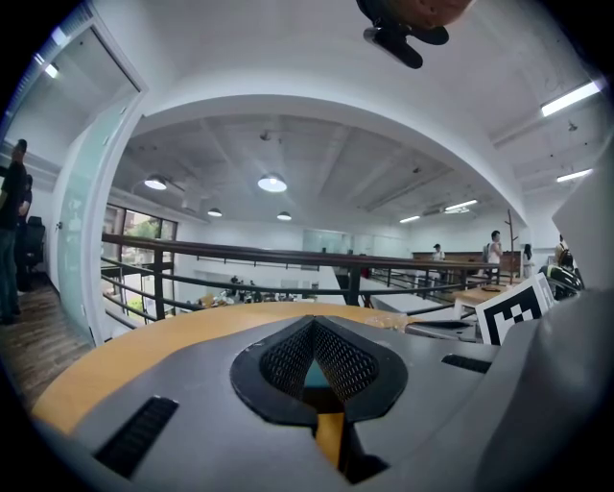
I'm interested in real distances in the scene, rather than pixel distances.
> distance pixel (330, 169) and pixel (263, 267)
Around 14.7 ft
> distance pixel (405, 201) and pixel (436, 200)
Around 4.0 ft
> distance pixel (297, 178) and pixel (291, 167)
Around 1.9 ft
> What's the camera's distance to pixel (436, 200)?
Around 14.0 ft
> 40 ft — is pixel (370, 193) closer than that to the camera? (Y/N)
Y
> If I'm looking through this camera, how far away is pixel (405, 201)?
Around 16.3 ft
